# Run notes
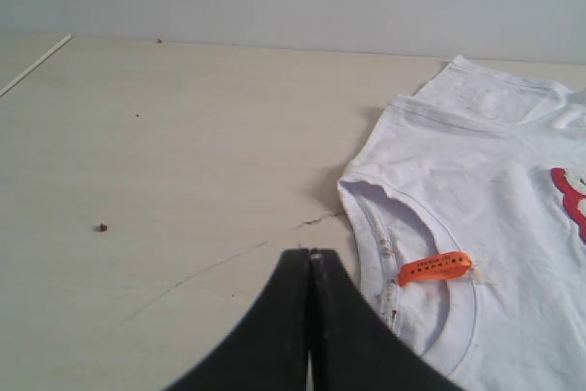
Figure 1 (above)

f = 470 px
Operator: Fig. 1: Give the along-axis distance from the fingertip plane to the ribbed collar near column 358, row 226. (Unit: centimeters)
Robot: 23.7
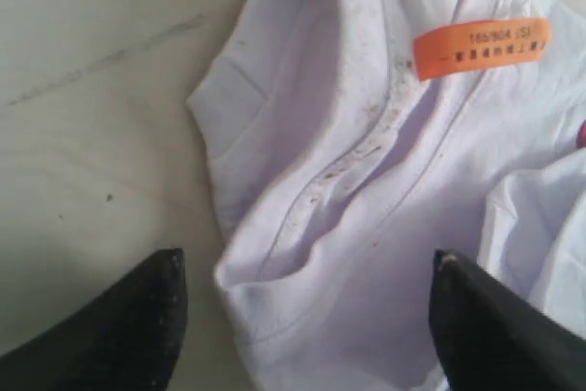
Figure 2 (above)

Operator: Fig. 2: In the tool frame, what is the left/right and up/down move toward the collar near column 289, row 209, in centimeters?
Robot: left by 0.7; up by 1.0
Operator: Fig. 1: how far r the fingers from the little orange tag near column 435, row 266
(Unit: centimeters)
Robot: 22.8
